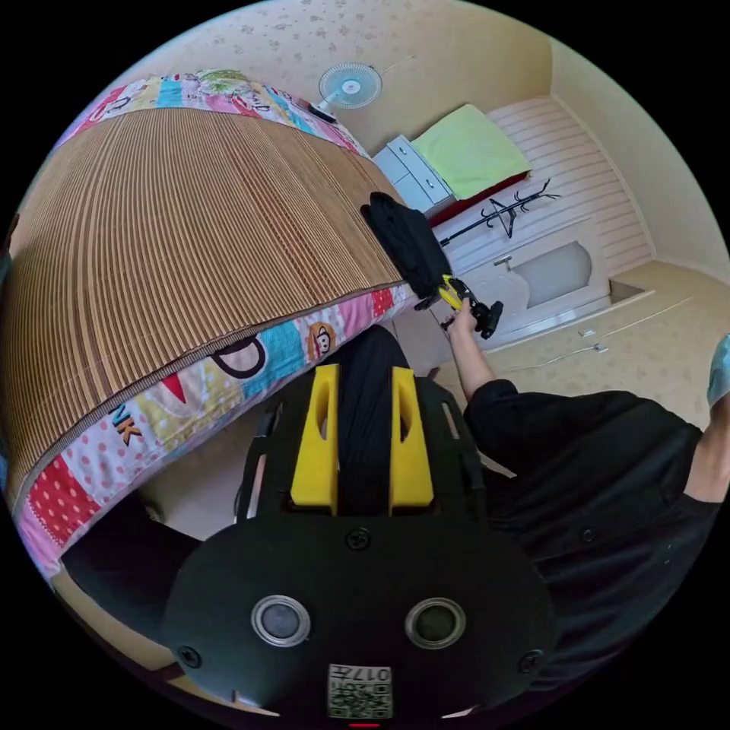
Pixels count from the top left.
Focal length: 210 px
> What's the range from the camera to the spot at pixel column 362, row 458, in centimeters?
Somewhere near 39.7 centimeters.
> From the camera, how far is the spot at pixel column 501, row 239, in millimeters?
Depth: 1749 millimeters.
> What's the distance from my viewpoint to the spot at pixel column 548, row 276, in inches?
Roughly 65.7 inches from the viewpoint.
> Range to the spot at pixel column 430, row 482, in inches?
2.6 inches or so.
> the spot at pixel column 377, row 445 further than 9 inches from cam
yes
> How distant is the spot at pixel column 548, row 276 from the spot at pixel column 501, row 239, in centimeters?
My estimate is 64.8 centimeters.
